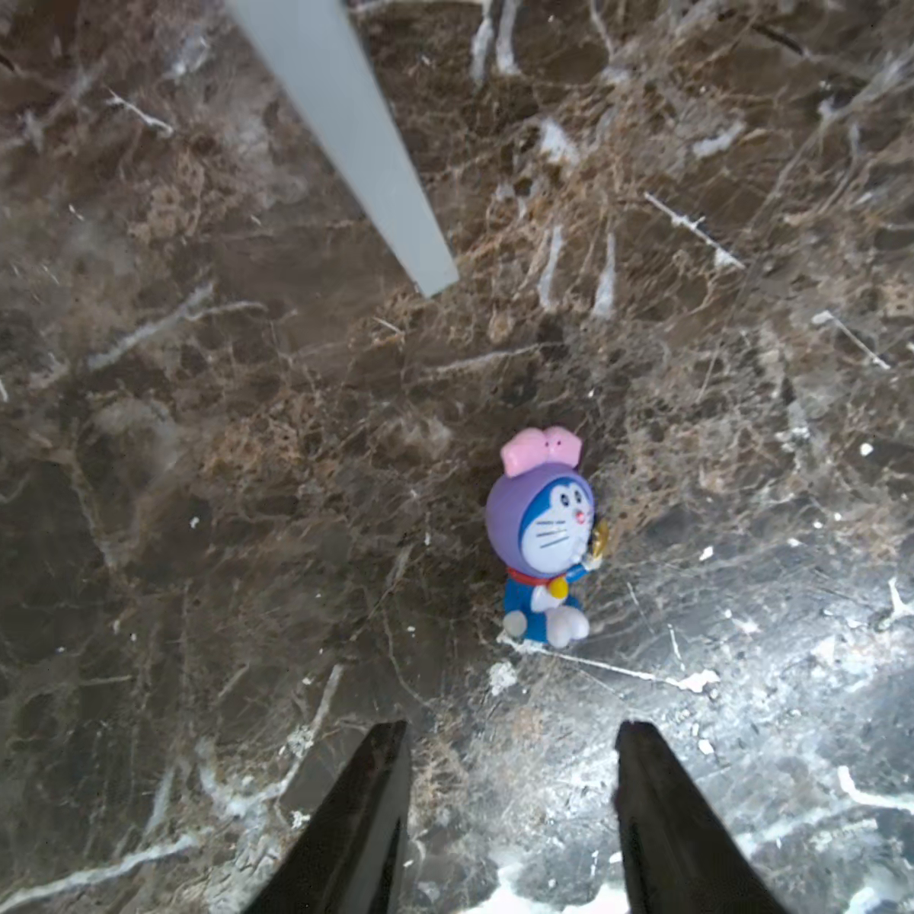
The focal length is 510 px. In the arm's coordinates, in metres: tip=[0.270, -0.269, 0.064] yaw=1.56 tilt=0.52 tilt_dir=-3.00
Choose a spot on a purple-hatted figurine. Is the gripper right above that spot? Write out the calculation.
Purple-hatted figurine: pixel (540, 503)
Going straight down, the gripper lands at: (529, 649)
Offset right in the picture ≈ 0.005 m
Offset up in the picture ≈ 0.041 m
Picture right, in the arm's axes = (cos(yaw), sin(yaw)) = (cos(1.56), sin(1.56)) = (0.011, 1.000)
Picture up, in the arm's axes = (-sin(yaw), cos(yaw)) = (-1.000, 0.011)
Move = offset right × picture right + offset up × picture up = 0.005 × (0.011, 1.000) + 0.041 × (-1.000, 0.011) = (-0.041, 0.005) m
Goal = tip + move = (0.270, -0.269) + (-0.041, 0.005) = (0.229, -0.264) m
Length of the move = √((-0.041)² + 0.005²) = 0.041 m
Lined up (within 0.02 m)? 0.041 ≥ 0.02, so no
